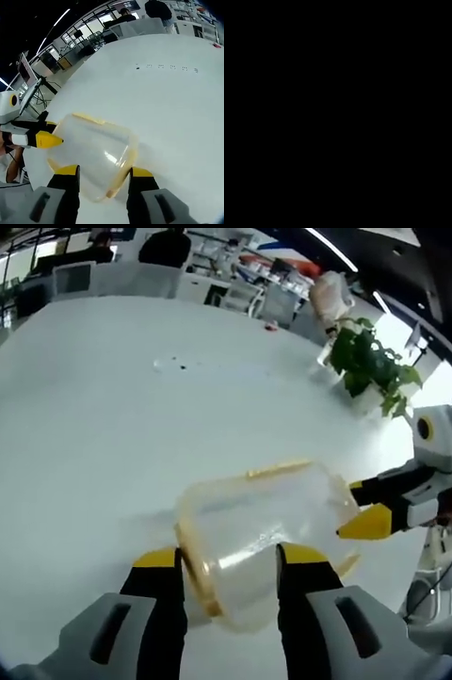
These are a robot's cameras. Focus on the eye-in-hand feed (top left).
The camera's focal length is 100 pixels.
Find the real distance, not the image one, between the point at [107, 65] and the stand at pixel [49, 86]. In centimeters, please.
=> 55.5
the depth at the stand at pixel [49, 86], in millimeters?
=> 688
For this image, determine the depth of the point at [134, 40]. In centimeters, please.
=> 59.4
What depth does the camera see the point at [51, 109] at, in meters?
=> 0.451
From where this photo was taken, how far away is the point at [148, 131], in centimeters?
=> 18.1
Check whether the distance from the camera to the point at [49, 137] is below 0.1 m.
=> no
